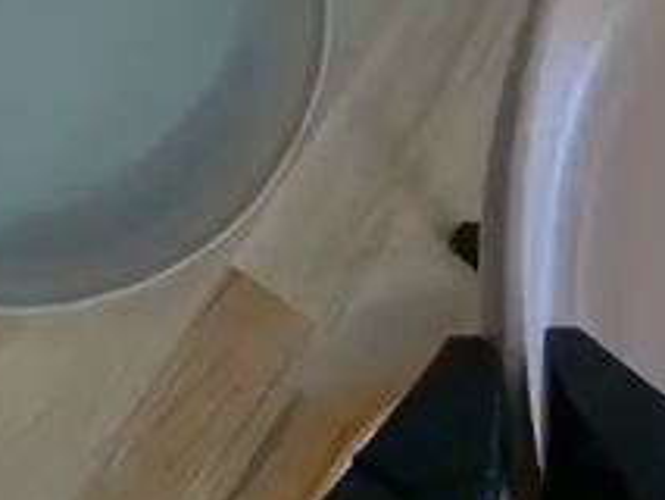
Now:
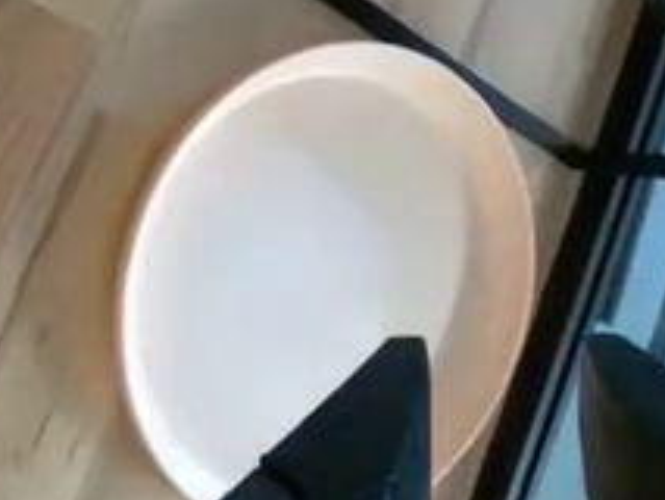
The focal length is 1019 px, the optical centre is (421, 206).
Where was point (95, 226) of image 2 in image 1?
out of view
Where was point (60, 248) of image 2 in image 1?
out of view
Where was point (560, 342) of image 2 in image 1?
out of view
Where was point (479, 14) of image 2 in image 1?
out of view
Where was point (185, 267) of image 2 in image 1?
out of view
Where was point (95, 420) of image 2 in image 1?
out of view
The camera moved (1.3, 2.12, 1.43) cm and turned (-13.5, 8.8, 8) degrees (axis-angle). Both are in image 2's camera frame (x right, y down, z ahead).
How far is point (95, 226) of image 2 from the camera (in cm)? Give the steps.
Same point in image 1: out of view, so can't triangulate
Estimated depth ~ 33.2 cm
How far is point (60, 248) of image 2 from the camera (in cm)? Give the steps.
Same point in image 1: out of view, so can't triangulate
Estimated depth ~ 32.6 cm
